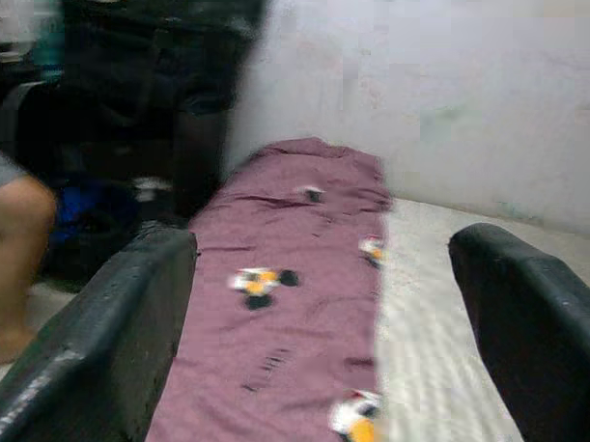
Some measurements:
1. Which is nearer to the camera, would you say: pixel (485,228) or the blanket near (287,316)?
pixel (485,228)
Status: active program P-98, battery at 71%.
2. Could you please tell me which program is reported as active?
P-98
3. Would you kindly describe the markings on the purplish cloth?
It has scattered cartoon-like figures in white, black and yellow, along with some small dark marks.
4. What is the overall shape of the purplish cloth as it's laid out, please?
A long strip
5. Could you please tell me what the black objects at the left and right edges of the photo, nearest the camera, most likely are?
The gripper's fingers
